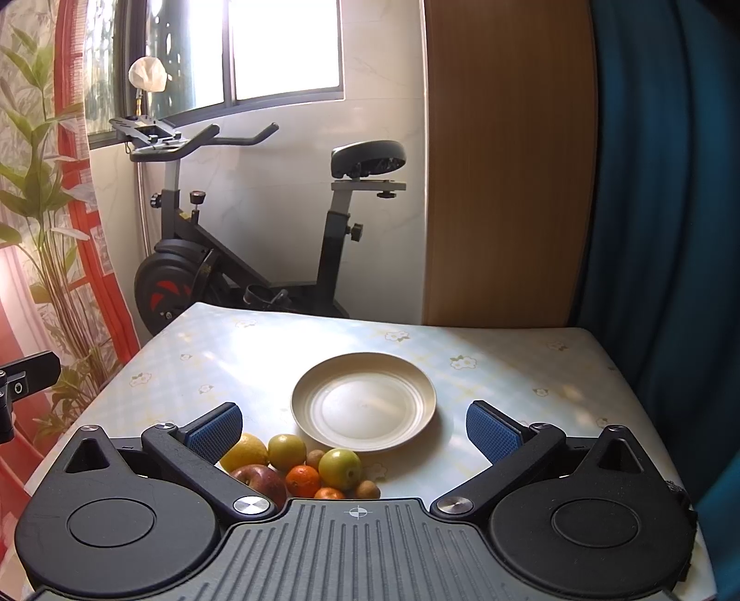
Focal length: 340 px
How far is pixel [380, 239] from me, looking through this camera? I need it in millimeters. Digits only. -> 1240
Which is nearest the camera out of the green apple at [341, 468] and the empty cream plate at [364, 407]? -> green apple
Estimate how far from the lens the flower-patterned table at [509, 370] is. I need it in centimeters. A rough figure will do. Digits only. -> 53
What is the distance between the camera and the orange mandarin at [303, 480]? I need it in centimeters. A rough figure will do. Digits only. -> 34
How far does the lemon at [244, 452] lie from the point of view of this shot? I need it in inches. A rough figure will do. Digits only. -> 14
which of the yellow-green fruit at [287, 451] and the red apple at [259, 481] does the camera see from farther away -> yellow-green fruit
